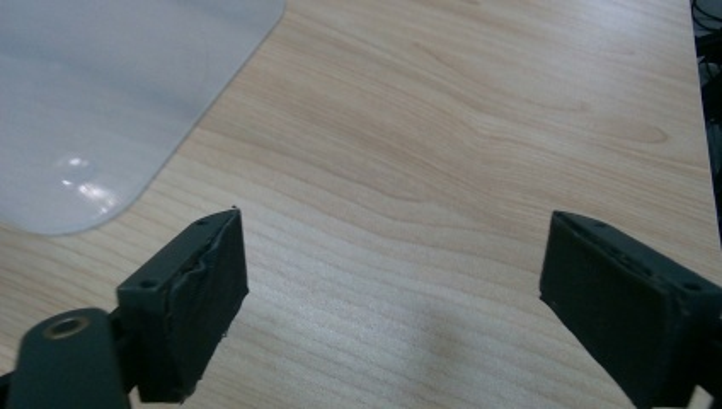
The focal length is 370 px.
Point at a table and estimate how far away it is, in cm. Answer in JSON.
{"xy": [477, 128], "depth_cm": 17.8}
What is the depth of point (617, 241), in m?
0.078
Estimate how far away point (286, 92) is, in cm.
17.5
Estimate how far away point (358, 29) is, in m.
0.204
